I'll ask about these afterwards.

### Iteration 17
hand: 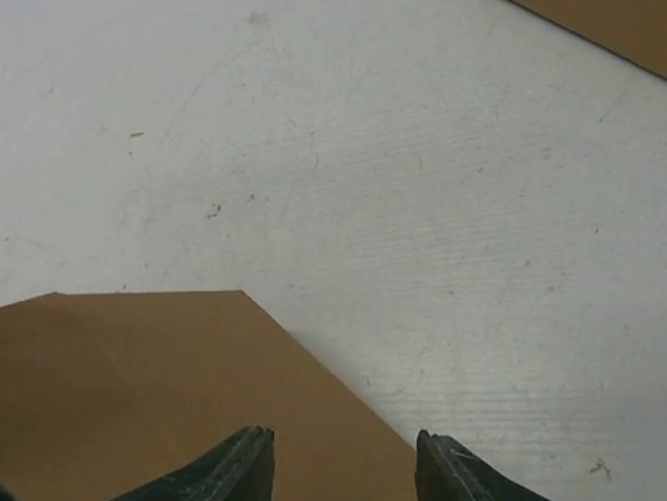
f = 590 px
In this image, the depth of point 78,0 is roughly 22 inches.

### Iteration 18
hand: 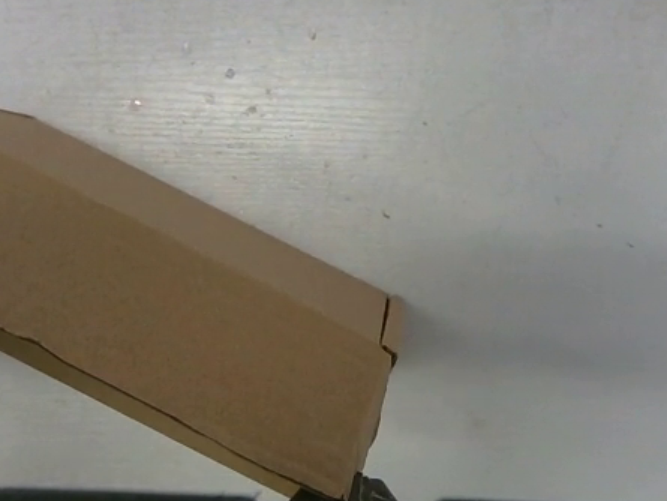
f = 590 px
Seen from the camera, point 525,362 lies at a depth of 10 inches.

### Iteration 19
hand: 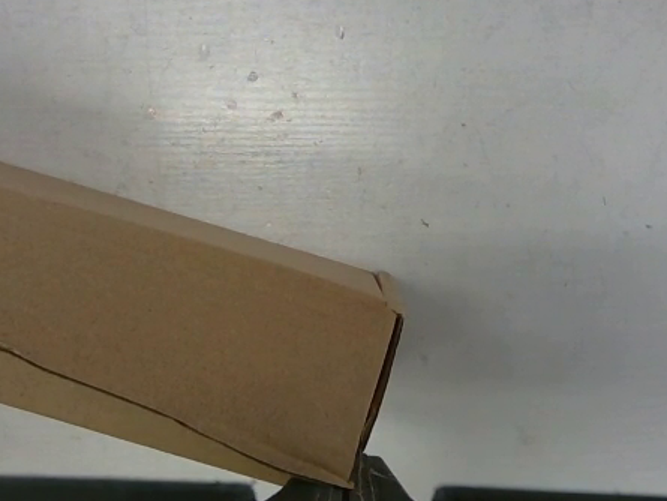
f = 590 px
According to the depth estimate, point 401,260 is 9 inches from the camera.
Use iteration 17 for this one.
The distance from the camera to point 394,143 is 14 inches.
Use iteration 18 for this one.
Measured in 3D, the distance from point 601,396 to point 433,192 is 4 inches.
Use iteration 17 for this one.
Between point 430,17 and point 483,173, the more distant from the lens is point 430,17.
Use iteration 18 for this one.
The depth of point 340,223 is 10 inches.
